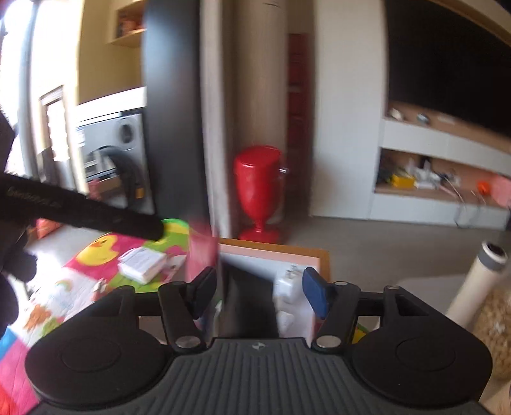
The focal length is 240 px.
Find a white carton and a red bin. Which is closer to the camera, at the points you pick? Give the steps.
White carton: at (142, 265), depth ≈ 38.3 cm
Red bin: at (259, 192), depth ≈ 118.0 cm
Compare the depths: 38.3 < 118.0
Closer to the camera: white carton
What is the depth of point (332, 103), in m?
1.348
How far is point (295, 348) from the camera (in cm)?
5.6
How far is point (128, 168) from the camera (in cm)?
120.4
